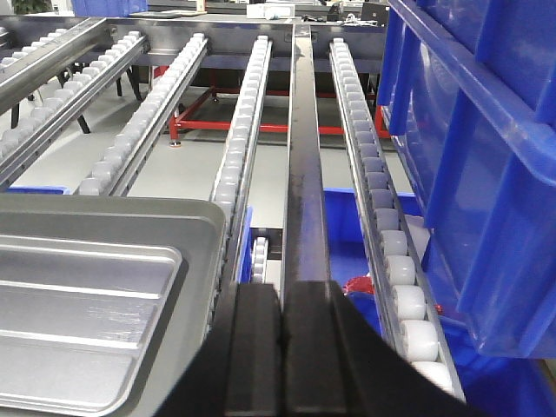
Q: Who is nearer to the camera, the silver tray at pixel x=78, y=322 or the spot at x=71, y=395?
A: the spot at x=71, y=395
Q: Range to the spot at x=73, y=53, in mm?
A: 838 mm
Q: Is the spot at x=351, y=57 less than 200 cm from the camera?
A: yes
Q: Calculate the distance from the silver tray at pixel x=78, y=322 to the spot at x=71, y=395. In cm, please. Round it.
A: 6 cm
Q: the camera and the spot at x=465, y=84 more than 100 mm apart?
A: yes
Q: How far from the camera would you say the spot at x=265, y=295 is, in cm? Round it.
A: 10 cm
